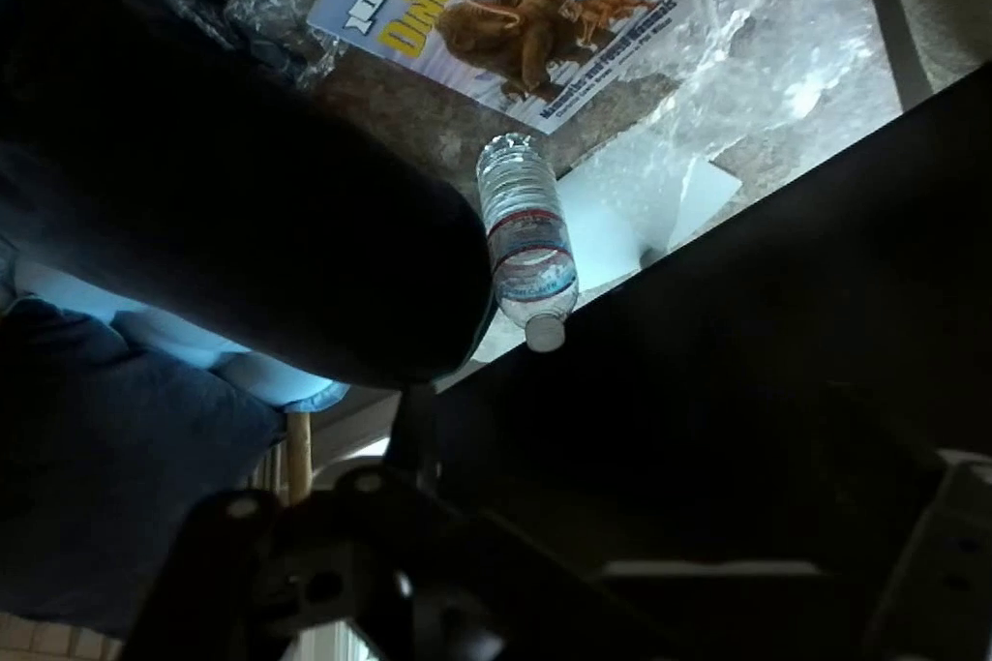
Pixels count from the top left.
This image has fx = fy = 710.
Depth estimate for the magazine at (521, 33), please. (in cm) Number only.
Answer: 50.3
How wide must the gripper open to fit around the bottle at (521, 207) in cm? Number only.
Answer: 6.1
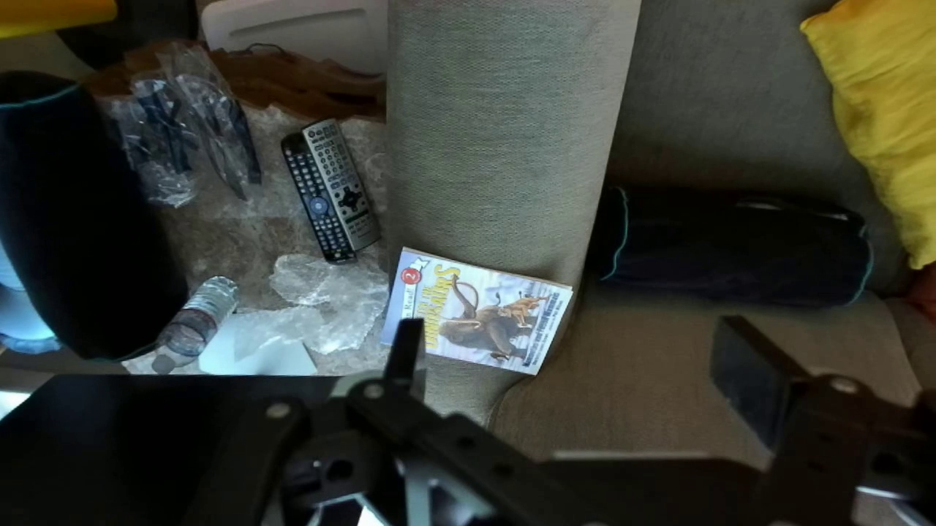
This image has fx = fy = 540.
Depth estimate for the yellow cloth at (872, 37), please. (in cm) Number only.
Answer: 70.7
